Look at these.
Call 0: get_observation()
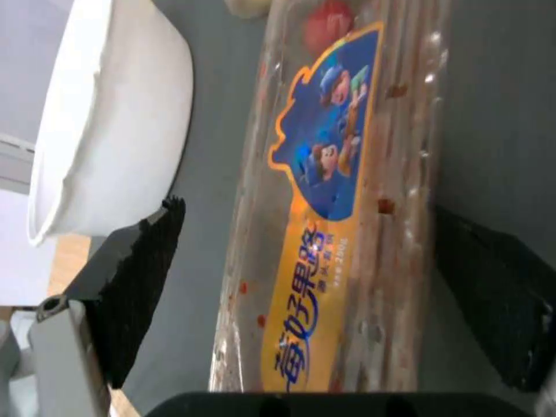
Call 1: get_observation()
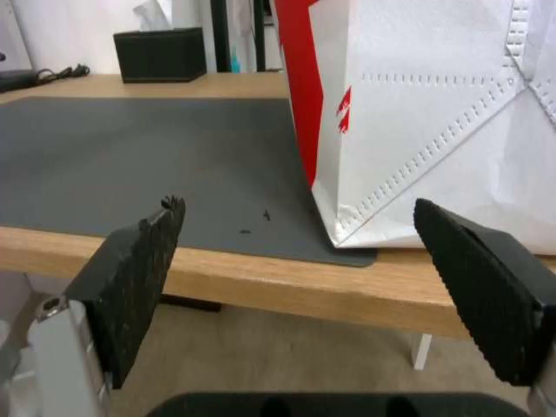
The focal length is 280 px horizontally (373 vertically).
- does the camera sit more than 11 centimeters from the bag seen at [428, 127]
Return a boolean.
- True
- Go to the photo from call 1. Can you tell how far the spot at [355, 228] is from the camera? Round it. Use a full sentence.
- The camera is separated from the spot at [355, 228] by 21 centimeters.
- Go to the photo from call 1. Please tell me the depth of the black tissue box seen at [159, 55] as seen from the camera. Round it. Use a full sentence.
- The distance between the lens and the black tissue box seen at [159, 55] is 73 centimeters.
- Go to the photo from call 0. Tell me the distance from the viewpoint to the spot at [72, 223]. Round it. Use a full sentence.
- As far as I can tell, the spot at [72, 223] is 25 centimeters from the camera.
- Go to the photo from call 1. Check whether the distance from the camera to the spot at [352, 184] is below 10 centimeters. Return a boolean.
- False
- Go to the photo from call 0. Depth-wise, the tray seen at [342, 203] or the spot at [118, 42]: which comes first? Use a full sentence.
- Between the tray seen at [342, 203] and the spot at [118, 42], the lens is nearest to the tray seen at [342, 203].
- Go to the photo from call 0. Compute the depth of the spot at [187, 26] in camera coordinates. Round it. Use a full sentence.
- The distance from the camera to the spot at [187, 26] is 34 centimeters.
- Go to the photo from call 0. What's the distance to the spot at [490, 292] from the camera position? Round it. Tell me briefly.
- The depth of the spot at [490, 292] is 8 centimeters.
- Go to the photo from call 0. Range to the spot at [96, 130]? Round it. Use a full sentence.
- As far as I can tell, the spot at [96, 130] is 21 centimeters from the camera.
